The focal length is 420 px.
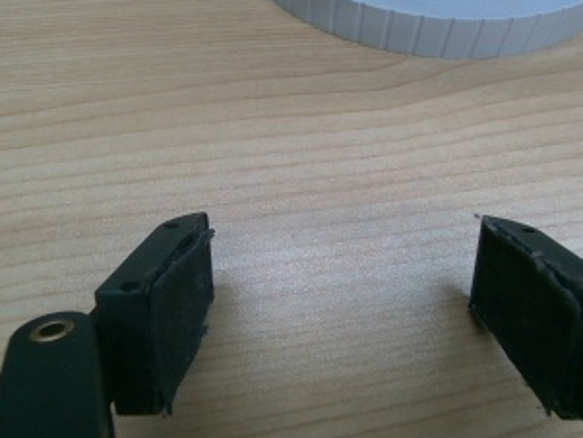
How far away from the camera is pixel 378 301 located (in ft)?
0.342

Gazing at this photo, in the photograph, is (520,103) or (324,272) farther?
(520,103)

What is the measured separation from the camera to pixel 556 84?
0.142 metres

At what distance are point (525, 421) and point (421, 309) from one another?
3.2 cm

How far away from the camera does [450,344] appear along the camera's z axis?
99 millimetres

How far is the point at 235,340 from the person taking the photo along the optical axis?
0.329ft

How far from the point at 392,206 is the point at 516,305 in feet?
0.159

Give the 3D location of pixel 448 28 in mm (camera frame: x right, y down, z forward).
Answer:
(53, -65, 140)

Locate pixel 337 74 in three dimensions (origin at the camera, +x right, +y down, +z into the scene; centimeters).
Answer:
(1.6, -5.0, 14.5)

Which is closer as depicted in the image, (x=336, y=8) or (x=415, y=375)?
(x=415, y=375)

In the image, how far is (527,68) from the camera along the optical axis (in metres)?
0.146

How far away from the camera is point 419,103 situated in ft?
0.453

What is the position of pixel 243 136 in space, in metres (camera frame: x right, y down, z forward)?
(-0.015, -0.026, 0.132)

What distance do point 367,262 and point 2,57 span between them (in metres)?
0.148

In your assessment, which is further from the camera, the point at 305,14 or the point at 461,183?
the point at 305,14

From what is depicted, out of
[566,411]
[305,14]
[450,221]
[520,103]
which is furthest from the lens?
[305,14]

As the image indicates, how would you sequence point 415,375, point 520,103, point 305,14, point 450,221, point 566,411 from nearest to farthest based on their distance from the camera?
point 566,411, point 415,375, point 450,221, point 520,103, point 305,14

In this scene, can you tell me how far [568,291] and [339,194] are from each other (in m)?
0.066

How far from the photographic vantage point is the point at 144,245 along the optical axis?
7.8cm

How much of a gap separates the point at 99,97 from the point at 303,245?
0.087m

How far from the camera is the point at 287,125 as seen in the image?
5.28 inches

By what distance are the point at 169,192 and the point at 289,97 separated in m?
0.051

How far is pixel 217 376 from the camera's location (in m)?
0.096
